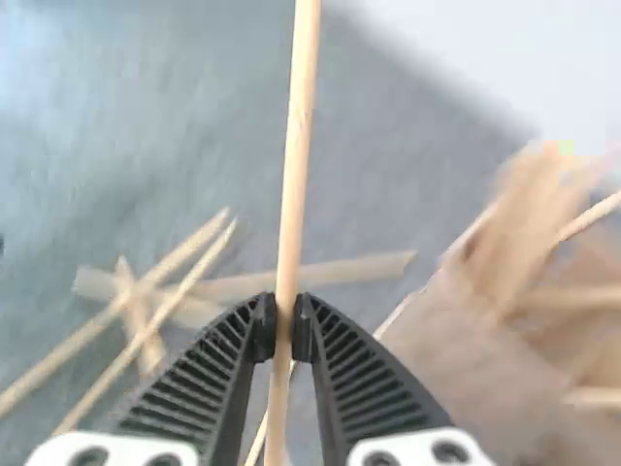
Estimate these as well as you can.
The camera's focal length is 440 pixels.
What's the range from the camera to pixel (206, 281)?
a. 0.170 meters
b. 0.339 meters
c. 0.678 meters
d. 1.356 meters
b. 0.339 meters
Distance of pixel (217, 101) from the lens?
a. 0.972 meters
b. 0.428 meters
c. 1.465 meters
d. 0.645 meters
b. 0.428 meters
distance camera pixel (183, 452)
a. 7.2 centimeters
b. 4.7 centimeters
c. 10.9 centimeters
a. 7.2 centimeters
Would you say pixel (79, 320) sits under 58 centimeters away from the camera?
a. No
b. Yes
b. Yes
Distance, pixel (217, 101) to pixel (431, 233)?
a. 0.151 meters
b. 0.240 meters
b. 0.240 meters
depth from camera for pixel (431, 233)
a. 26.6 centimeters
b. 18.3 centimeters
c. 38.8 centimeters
c. 38.8 centimeters
